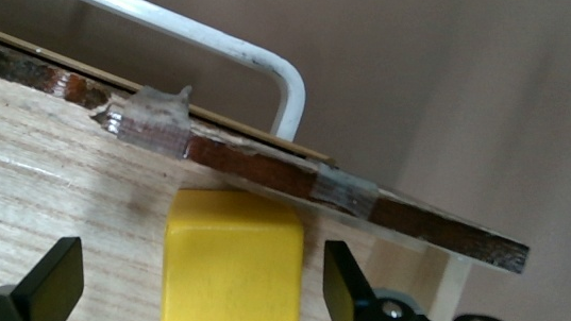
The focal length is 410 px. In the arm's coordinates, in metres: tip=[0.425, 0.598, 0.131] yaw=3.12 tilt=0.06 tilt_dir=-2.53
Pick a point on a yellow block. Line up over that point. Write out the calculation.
Yellow block: pixel (232, 270)
Spot straight below the gripper: (207, 250)
Offset right in the image ≈ 0.009 m
Offset up in the image ≈ 0.001 m
Image right, in the arm's axes = (cos(yaw), sin(yaw)) = (cos(3.12), sin(3.12)) = (-1.000, 0.022)
Image up, in the arm's axes = (-sin(yaw), cos(yaw)) = (-0.022, -1.000)
Move = offset right × image right + offset up × image up = 0.009 × (-1.000, 0.022) + 0.001 × (-0.022, -1.000) = (-0.009, -0.001) m
New position = tip + move = (0.425, 0.598) + (-0.009, -0.001) = (0.416, 0.597) m
Distance to move = √((-0.009)² + (-0.001)²) = 0.009 m
Lined up before moving (within 0.02 m)? 0.009 < 0.02, so yes
